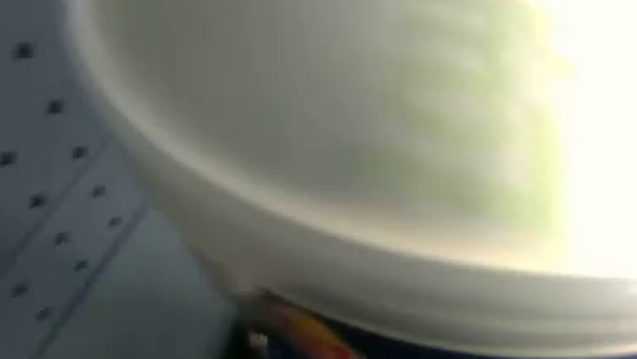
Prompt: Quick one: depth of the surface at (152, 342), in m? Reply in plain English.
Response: Looking through the camera, the surface at (152, 342) is about 0.231 m away.

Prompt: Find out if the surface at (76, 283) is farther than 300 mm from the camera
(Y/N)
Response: N

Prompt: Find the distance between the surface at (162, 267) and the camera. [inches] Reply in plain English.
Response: The surface at (162, 267) appears at a camera distance of 10.0 in.

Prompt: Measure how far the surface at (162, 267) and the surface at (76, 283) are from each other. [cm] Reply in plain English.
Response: The straight-line distance between the surface at (162, 267) and the surface at (76, 283) is 3.7 cm.

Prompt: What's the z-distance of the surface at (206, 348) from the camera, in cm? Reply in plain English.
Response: The distance from the camera to the surface at (206, 348) is 23.0 cm.

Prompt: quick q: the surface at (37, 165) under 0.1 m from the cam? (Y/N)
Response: N

